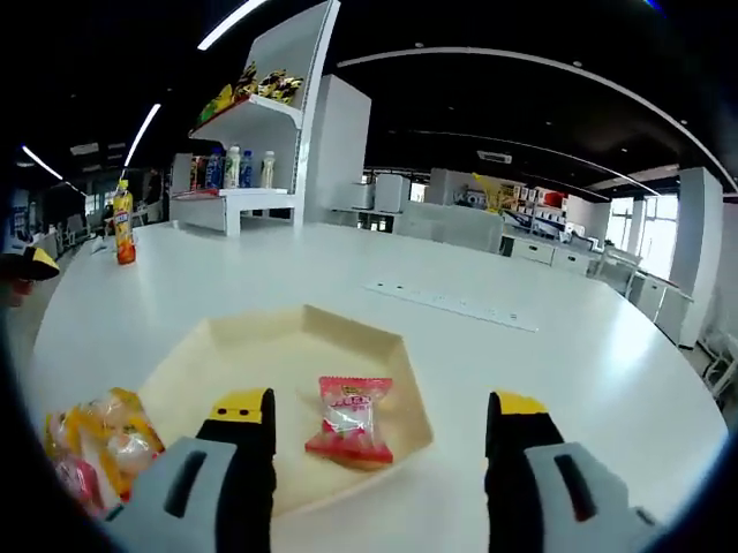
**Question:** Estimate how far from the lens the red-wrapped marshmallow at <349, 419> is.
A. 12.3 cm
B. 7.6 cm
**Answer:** A. 12.3 cm

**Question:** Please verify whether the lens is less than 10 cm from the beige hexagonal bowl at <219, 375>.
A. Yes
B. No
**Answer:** B. No

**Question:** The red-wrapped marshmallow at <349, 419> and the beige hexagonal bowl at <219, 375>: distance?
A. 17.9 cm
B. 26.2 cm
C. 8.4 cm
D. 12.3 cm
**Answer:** D. 12.3 cm

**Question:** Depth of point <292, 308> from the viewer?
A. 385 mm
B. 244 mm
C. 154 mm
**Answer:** B. 244 mm

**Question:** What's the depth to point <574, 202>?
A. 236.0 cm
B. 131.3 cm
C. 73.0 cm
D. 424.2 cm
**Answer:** D. 424.2 cm

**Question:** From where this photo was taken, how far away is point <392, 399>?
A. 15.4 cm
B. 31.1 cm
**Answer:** A. 15.4 cm

